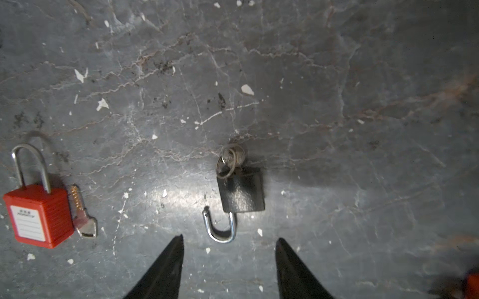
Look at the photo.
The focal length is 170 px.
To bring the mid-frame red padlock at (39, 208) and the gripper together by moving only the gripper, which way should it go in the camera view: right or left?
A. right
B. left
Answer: B
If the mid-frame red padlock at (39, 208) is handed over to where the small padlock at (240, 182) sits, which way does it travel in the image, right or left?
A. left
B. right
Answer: B
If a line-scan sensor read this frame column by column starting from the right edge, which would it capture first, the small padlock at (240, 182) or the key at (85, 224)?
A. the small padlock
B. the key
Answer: A
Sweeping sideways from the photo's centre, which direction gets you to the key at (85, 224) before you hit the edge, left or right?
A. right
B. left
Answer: B
